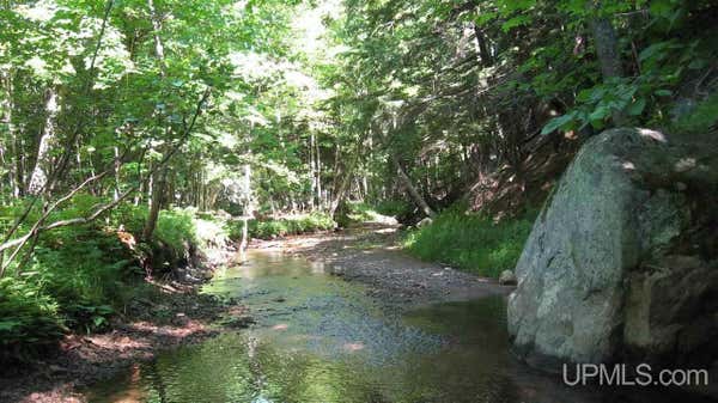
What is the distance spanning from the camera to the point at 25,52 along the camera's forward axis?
730 centimetres

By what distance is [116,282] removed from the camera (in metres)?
8.14

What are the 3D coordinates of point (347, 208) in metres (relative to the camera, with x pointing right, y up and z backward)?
(-0.77, -0.48, -33.78)

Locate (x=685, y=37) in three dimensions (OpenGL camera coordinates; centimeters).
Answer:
(236, 118, -362)

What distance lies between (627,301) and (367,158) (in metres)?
25.1

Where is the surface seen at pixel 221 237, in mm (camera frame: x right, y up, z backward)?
(-4952, -1297, -18078)

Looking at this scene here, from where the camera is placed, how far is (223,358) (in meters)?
6.31

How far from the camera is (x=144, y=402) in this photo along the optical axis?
16.0ft

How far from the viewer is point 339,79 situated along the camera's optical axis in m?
22.8

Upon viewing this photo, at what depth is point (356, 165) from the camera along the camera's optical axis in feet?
99.5

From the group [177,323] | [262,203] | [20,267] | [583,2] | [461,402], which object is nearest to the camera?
[583,2]

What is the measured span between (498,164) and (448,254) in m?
6.20

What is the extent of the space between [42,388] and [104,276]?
10.2 feet

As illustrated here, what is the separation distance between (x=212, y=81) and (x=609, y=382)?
5.54m

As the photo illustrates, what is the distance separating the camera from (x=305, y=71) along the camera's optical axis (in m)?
23.6

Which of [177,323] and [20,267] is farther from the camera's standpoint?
[177,323]

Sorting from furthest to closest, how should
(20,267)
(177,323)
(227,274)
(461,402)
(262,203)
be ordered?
(262,203) → (227,274) → (177,323) → (20,267) → (461,402)

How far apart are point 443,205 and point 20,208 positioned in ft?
60.1

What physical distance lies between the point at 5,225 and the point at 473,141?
43.7 feet

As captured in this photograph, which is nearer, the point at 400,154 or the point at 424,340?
the point at 424,340

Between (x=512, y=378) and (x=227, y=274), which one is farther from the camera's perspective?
(x=227, y=274)

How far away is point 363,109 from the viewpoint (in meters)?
16.3

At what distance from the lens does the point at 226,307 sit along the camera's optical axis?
30.1 feet
